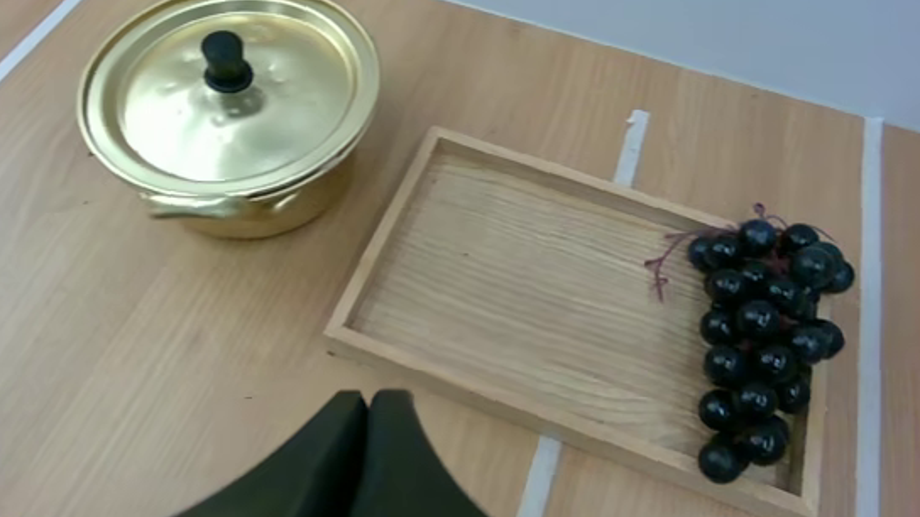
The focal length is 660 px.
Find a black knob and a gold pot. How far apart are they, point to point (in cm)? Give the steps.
Black knob: at (227, 63), depth ≈ 35.6 cm
Gold pot: at (173, 193), depth ≈ 32.9 cm
Difference in the image plane ≈ 7.5 cm
Depth difference = 35.6 − 32.9 = 2.7 cm
Total distance = √(difference in the image plane² + depth difference²) = √(7.5² + 2.7²) = 8.0 cm
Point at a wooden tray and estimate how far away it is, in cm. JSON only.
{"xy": [477, 286], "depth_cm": 38.9}
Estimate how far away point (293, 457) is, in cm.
8.8
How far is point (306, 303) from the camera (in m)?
0.387
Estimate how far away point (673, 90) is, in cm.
48.8
